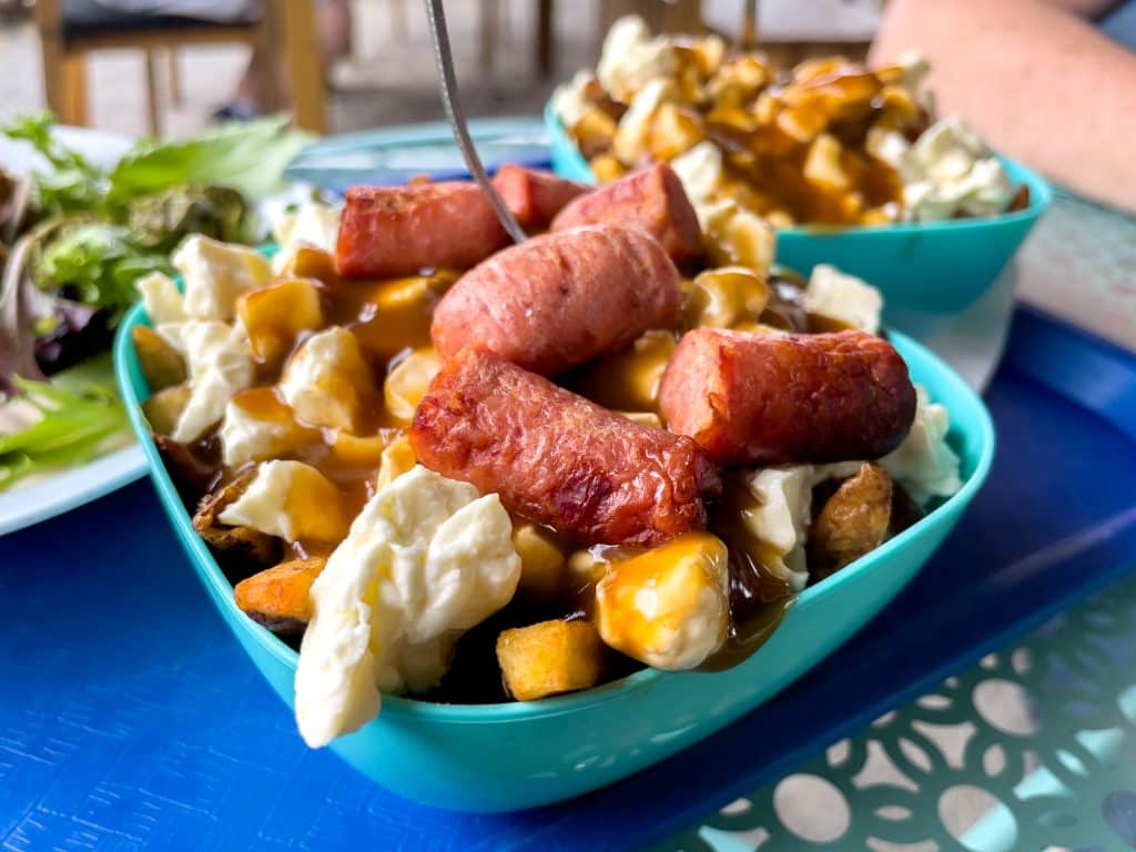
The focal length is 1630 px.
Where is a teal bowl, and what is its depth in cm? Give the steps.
Position in the image: (599, 714)
Opposite edges: (285, 701), (953, 524)
Apparent size = sqrt((953 - 285)^2 + (701 - 524)^2) = 691 px
True size: about 12.2 cm
Distance = focal length * true size / apparent size = 1630 * 12.2 / 691 = 28.8 cm
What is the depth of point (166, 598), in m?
0.364
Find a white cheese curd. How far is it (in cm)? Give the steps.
Position in the image: (399, 598)
Opposite edges: (300, 731), (477, 493)
Apparent size = sqrt((477 - 300)^2 + (731 - 493)^2) = 297 px
True size: about 5.0 cm
Distance = focal length * true size / apparent size = 1630 * 5.0 / 297 = 27.4 cm
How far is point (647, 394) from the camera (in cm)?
32.1
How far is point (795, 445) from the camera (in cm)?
30.4
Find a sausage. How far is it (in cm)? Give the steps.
Position in the image: (560, 456)
Opposite edges: (422, 401), (706, 513)
Apparent size = sqrt((706 - 422)^2 + (513 - 401)^2) = 305 px
True size: about 5.4 cm
Distance = focal length * true size / apparent size = 1630 * 5.4 / 305 = 28.9 cm
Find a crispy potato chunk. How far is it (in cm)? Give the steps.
Position in the image: (851, 521)
Opposite edges: (813, 577), (885, 470)
Apparent size = sqrt((885 - 813)^2 + (577 - 470)^2) = 129 px
True size: about 2.4 cm
Distance = focal length * true size / apparent size = 1630 * 2.4 / 129 = 30.3 cm
